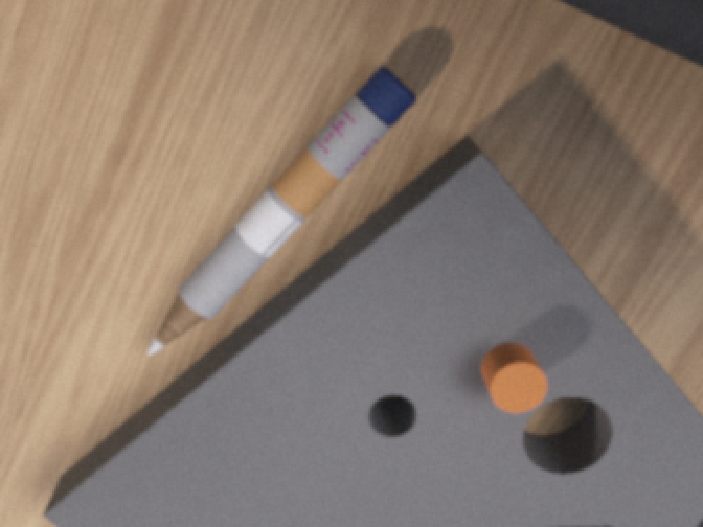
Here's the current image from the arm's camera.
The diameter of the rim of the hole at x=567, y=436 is 28 mm.
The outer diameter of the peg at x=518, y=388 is 16 mm.
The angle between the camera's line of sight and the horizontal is 71°.
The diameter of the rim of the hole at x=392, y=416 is 15 mm.
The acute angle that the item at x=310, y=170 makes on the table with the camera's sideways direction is 47°.
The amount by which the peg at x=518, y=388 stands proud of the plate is 14 mm.
